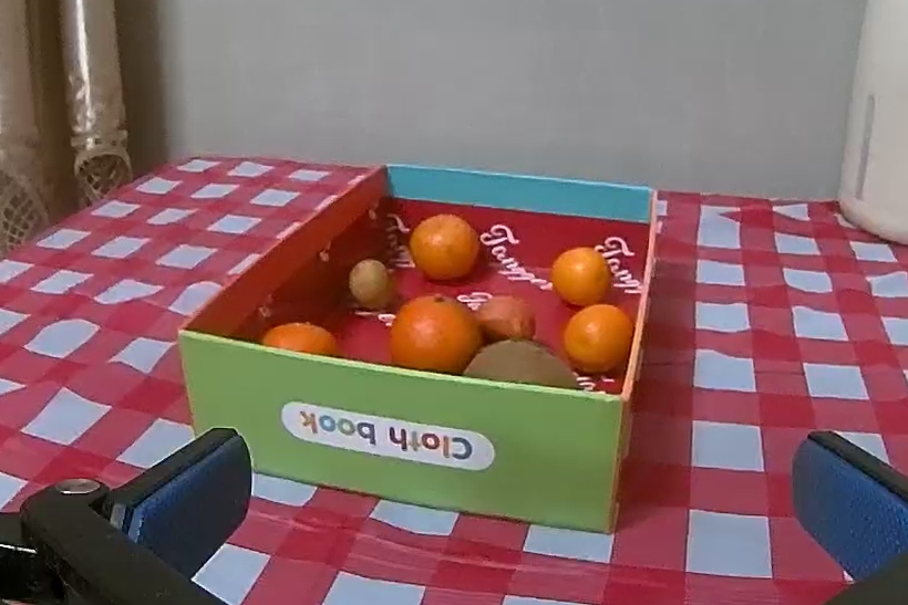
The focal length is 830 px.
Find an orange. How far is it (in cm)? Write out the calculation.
Pixel: (435, 334)
Endpoints: (391, 329), (482, 338)
Span in pixels = sqrt((482 - 391)**2 + (338 - 329)**2) = 91 px
Real span ~ 4.0 cm
Distance = focal length * real span / span in pixels = 830 * 4.0 / 91 = 36.5 cm
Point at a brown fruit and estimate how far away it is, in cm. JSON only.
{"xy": [497, 314], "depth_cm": 37.5}
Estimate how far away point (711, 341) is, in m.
0.417
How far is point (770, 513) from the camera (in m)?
0.287
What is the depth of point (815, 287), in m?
0.485
